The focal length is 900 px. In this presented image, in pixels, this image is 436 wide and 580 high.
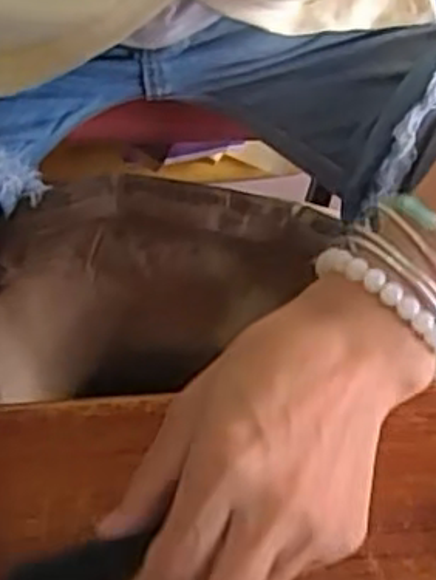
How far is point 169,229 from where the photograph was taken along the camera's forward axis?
25.62 inches

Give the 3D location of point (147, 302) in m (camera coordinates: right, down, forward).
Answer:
(-0.056, 0.009, 0.706)

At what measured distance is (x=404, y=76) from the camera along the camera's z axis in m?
0.49

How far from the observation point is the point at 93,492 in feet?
1.13

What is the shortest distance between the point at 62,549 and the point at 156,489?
46 mm

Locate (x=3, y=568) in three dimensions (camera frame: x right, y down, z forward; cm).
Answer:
(-7.8, 10.0, 33.0)

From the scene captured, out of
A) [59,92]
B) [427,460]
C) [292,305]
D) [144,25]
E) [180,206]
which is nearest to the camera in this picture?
[292,305]

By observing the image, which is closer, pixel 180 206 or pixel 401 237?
pixel 401 237

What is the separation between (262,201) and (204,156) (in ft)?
0.24

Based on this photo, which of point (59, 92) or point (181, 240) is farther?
point (181, 240)

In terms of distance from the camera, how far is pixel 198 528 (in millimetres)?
286

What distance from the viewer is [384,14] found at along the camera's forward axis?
499mm

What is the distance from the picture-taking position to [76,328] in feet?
2.34

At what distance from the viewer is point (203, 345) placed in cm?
74.0

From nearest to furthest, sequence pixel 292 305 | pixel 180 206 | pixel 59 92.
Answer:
pixel 292 305
pixel 59 92
pixel 180 206

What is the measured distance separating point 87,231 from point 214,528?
387mm

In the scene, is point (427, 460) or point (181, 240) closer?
point (427, 460)

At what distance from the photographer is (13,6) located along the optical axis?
40.9cm

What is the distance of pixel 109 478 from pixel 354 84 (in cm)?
26.8

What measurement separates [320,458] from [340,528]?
0.02m

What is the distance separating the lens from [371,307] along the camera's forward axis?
322 mm

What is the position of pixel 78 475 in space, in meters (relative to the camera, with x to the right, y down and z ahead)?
(-0.054, 0.071, 0.348)

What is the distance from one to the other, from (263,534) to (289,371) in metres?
0.05
